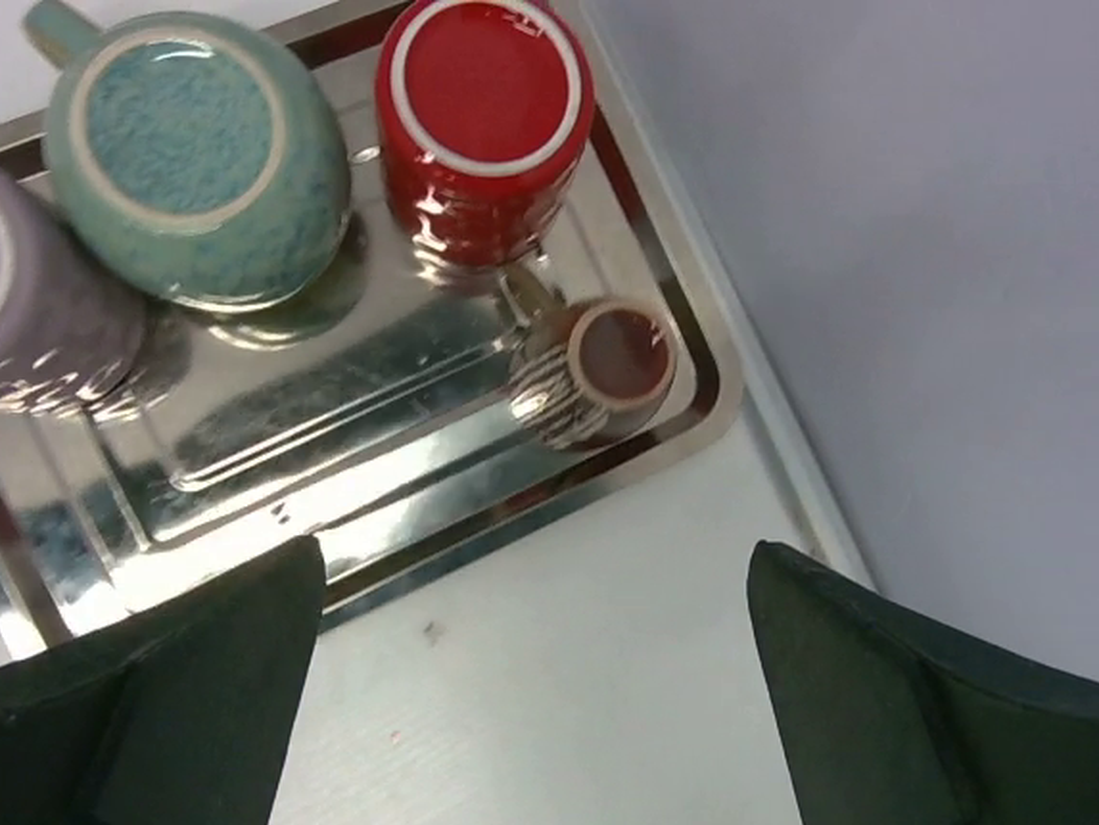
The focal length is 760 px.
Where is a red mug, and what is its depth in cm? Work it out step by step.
Pixel: (484, 81)
Edge pixels: (380, 134), (587, 134)
Span in pixels = 587 - 380 = 207 px
True span ≈ 7.7 cm
Depth = focal length · true span / span in pixels = 760 · 7.7 / 207 = 28.3 cm
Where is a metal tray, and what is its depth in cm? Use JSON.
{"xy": [344, 417], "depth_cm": 34.9}
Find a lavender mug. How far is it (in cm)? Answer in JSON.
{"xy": [41, 330], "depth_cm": 26.1}
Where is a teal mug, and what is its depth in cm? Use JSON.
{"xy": [194, 148], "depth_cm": 26.3}
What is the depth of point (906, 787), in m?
0.09
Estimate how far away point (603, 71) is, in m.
0.37
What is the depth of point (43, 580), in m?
0.33
